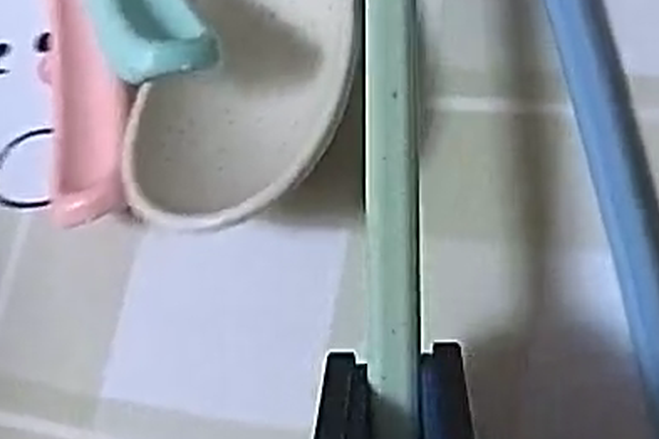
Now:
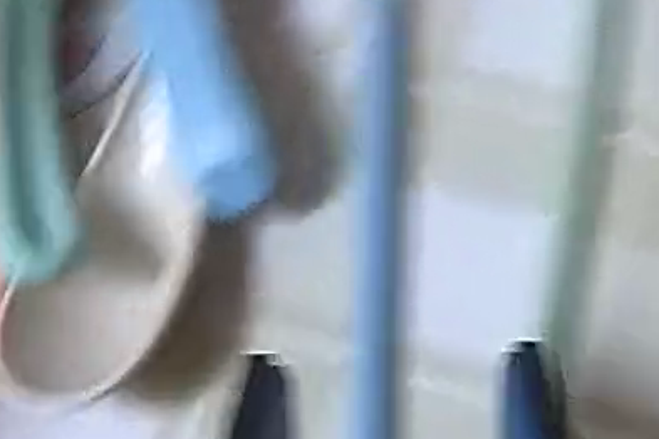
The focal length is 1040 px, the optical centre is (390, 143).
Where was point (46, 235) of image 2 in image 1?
[170, 29]
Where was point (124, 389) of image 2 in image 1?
[299, 198]
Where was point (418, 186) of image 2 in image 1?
out of view
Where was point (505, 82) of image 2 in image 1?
out of view
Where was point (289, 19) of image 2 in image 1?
out of view
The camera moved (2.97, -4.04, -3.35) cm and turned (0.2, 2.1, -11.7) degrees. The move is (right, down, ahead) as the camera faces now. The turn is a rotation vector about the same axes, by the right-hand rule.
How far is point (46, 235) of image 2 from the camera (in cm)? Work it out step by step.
In image 1: (170, 29)
Lens distortion: too large to triangulate
Depth by eye ≈ 18.7 cm
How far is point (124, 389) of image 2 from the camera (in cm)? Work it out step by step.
In image 1: (299, 198)
Lens distortion: too large to triangulate
Depth by eye ≈ 19.4 cm
